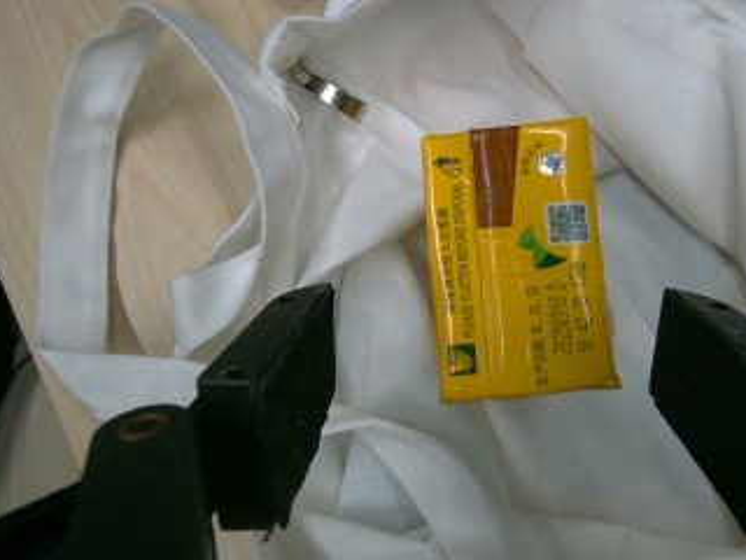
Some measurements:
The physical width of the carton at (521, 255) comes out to 0.038m.
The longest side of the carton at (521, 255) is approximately 0.062m.
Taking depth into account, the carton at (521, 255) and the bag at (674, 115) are 0.131m apart.
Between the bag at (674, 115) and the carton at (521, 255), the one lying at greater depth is the bag.
